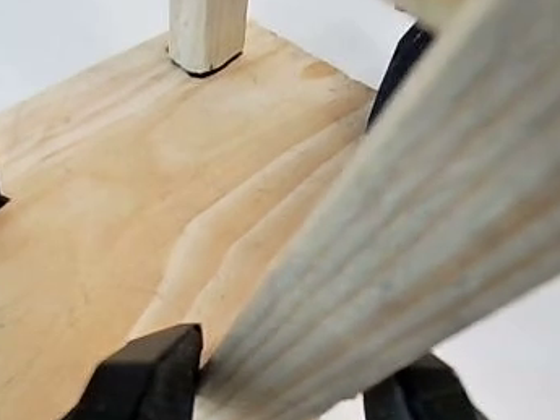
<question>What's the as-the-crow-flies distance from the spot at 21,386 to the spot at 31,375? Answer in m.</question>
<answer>roughly 0.003 m</answer>
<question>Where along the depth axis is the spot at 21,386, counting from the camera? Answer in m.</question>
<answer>roughly 0.106 m</answer>
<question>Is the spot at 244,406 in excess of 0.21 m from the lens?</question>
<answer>no</answer>
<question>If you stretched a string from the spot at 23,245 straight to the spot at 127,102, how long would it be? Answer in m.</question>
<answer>roughly 0.084 m</answer>
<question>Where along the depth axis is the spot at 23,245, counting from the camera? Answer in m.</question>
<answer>roughly 0.134 m</answer>
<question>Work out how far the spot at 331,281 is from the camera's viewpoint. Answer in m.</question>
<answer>roughly 0.062 m</answer>
